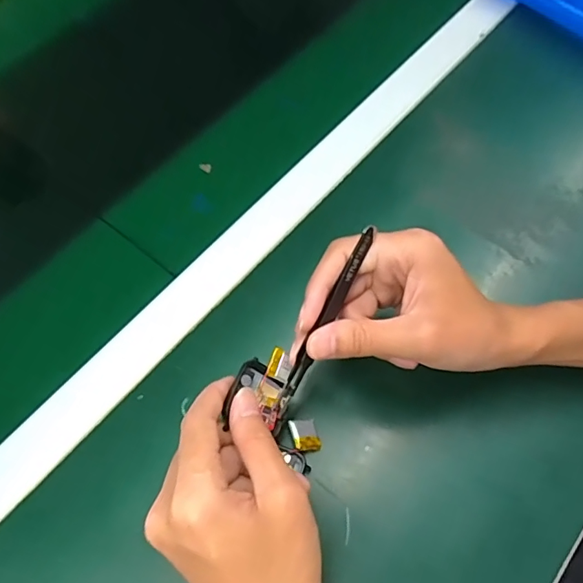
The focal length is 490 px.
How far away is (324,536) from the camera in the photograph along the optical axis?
29.2cm

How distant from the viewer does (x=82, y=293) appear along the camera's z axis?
407 mm

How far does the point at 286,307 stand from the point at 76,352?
168mm

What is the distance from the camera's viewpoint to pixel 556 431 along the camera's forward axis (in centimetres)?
32.1

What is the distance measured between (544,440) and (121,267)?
13.78 inches

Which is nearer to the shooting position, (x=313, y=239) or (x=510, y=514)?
(x=510, y=514)

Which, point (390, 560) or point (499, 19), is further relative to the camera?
point (499, 19)

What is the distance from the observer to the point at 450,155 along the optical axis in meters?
0.436

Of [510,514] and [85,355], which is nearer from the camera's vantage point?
[510,514]

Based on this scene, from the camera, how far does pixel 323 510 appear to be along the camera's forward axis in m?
0.301

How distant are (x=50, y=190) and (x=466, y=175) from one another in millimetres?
745

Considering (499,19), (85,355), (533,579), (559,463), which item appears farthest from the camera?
(499,19)

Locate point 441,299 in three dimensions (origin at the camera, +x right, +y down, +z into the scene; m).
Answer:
(0.085, 0.005, 0.272)

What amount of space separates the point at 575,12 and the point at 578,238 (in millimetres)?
245

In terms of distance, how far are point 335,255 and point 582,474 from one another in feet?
0.749

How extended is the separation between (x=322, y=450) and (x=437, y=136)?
290 mm

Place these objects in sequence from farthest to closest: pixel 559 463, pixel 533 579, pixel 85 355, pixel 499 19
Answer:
pixel 499 19
pixel 85 355
pixel 559 463
pixel 533 579

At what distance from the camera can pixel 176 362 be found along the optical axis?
357 millimetres

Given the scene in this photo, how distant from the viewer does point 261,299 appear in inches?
15.14

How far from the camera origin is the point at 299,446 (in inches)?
12.26

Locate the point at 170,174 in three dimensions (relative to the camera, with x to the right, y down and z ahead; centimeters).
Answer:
(-10.7, -10.2, 45.7)

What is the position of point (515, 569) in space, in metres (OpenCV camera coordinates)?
(0.143, 0.178, 0.284)

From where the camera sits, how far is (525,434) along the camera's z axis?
1.058 ft
